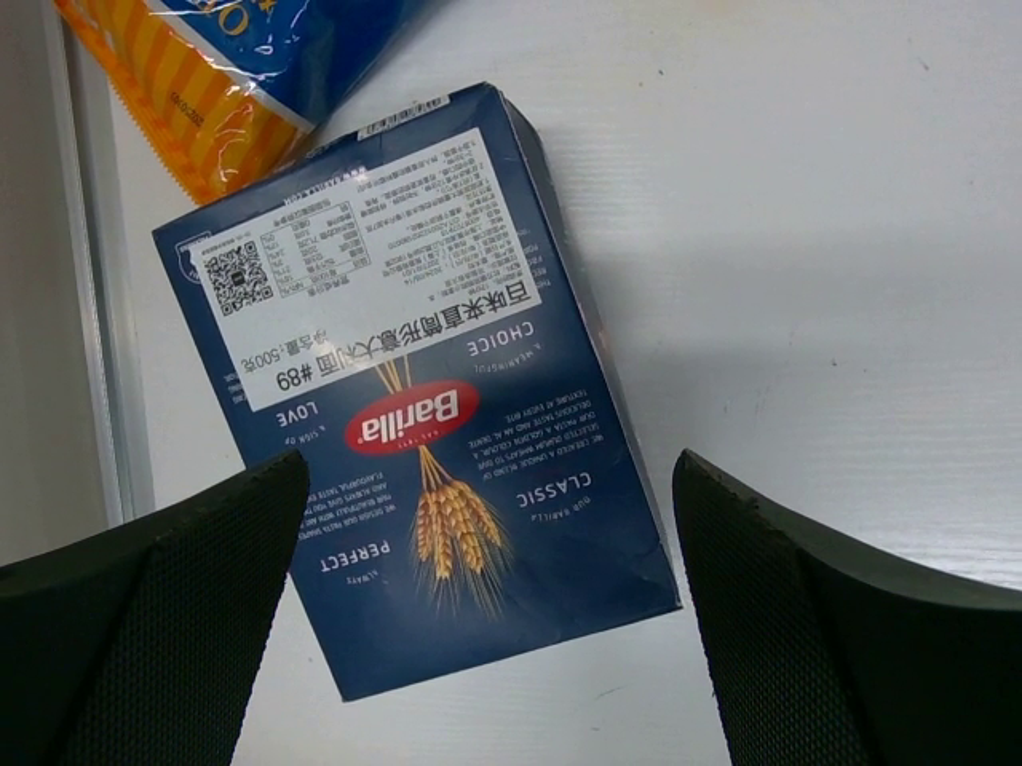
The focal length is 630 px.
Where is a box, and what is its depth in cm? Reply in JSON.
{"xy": [392, 326], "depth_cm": 22.1}
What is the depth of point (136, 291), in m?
0.31
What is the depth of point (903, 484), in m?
0.28
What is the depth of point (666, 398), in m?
0.29
